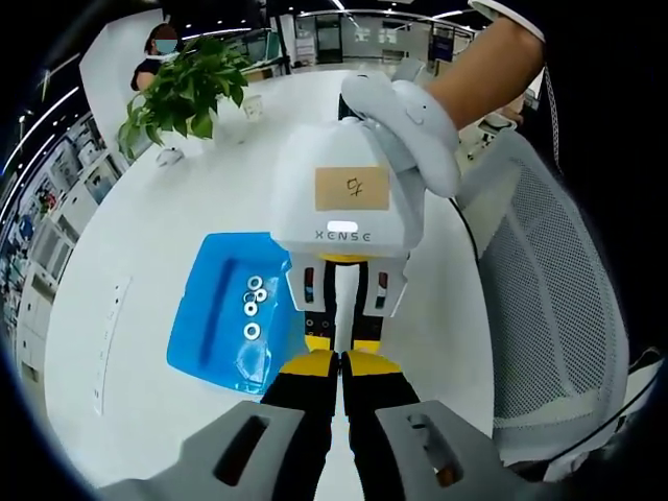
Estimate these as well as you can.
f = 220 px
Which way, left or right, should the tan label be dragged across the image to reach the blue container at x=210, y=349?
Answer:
Left
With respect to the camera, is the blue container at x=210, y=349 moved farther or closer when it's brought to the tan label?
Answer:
Closer
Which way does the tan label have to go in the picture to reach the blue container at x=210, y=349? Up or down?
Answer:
Down
